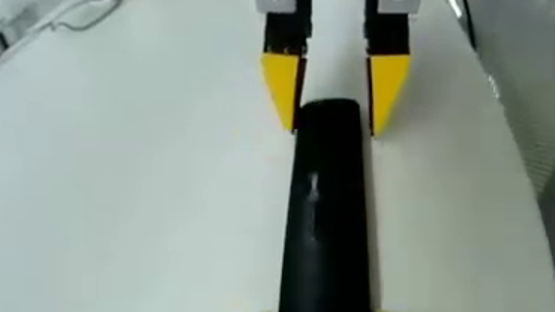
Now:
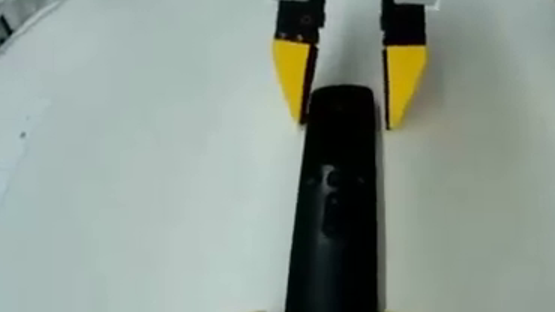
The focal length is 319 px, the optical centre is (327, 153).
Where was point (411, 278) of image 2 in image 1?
[116, 300]
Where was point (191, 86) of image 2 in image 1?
[63, 130]
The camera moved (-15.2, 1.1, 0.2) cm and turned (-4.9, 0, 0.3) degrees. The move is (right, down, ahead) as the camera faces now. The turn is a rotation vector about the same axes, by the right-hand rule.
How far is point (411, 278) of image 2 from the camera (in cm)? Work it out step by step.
In image 1: (116, 300)
Lens distortion: too large to triangulate
Depth ≈ 13.5 cm
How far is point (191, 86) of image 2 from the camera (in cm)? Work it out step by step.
In image 1: (63, 130)
Lens distortion: too large to triangulate
Depth ≈ 22.6 cm
